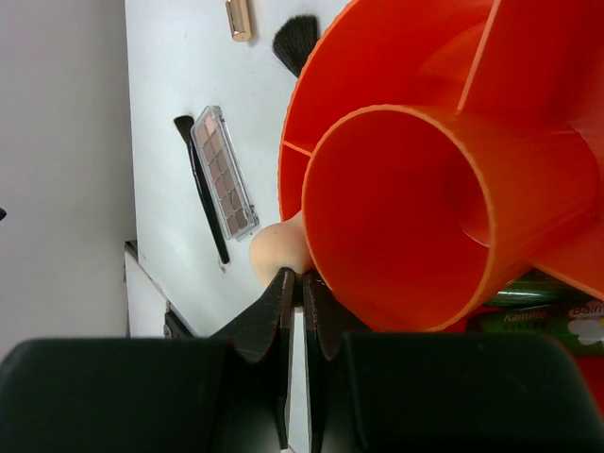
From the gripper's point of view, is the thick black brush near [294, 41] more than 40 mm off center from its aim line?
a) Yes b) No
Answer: b)
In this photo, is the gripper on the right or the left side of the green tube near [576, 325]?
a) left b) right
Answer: a)
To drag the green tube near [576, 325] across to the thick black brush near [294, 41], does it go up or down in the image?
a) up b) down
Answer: a)
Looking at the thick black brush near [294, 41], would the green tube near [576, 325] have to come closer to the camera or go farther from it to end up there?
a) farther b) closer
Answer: a)
